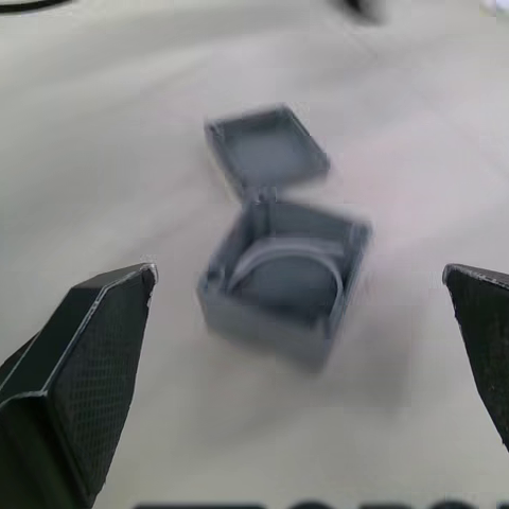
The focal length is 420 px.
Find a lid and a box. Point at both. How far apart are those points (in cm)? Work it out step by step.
Lid: at (266, 150), depth ≈ 30.4 cm
Box: at (282, 278), depth ≈ 19.6 cm
Gap across the image ≈ 8.7 cm
Depth gap = 30.4 − 19.6 = 10.8 cm
Straight-line distance = √(gap across the image² + depth gap²) = √(8.7² + 10.8²) = 13.9 cm
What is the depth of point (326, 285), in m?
0.194
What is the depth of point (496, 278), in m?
0.084
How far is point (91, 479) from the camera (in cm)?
6.8
